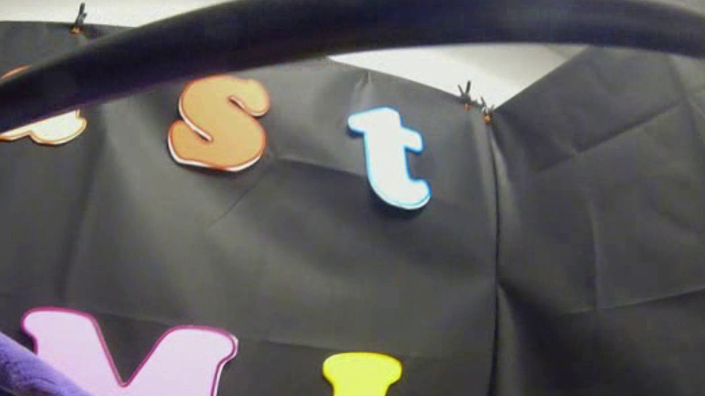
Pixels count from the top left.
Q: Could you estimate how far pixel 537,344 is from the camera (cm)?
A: Around 88.0 centimeters.
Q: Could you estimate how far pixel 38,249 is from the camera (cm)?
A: Around 56.0 centimeters.
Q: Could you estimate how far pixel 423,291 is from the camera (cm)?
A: Around 88.9 centimeters.
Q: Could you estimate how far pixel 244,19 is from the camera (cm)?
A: Around 8.0 centimeters.
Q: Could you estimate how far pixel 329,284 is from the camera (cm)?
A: Around 78.8 centimeters.
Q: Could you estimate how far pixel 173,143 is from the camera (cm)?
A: Around 76.9 centimeters.
